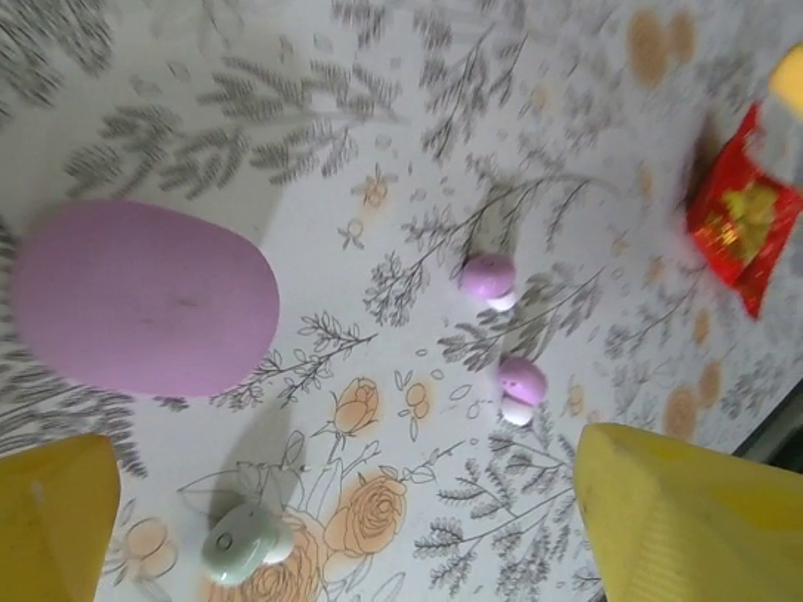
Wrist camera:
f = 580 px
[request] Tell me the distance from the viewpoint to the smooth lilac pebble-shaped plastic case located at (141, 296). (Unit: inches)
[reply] Depth: 4.7 inches.
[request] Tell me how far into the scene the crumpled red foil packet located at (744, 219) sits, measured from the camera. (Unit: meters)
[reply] 0.330 meters or so.
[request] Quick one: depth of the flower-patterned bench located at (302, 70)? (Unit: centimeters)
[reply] About 17.3 centimeters.
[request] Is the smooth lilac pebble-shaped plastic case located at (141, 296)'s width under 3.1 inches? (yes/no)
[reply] yes
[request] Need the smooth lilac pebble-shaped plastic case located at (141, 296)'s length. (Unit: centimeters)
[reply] Around 5.9 centimeters, longest side.
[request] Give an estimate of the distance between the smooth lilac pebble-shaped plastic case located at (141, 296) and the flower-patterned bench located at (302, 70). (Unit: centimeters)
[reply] ~8.8 centimeters
